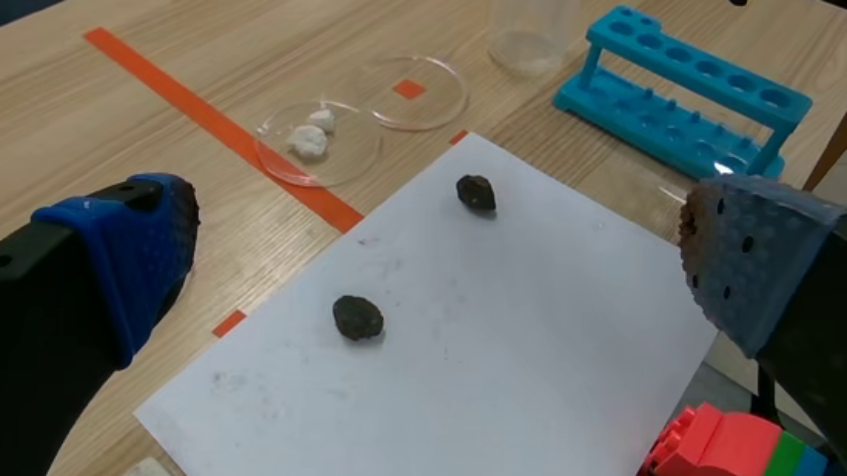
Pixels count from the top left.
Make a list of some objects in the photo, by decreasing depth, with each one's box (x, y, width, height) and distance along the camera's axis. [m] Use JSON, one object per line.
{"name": "clear petri dish", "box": [356, 55, 112, 76], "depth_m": 0.490}
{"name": "white lump", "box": [308, 108, 28, 26], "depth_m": 0.449}
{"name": "clear petri dish", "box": [256, 99, 126, 89], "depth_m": 0.446}
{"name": "blue test tube rack", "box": [554, 6, 258, 173], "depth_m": 0.440}
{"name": "white lump", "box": [288, 125, 40, 37], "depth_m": 0.430}
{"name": "dark rock", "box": [456, 176, 40, 37], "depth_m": 0.400}
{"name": "dark rock", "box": [333, 296, 50, 44], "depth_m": 0.335}

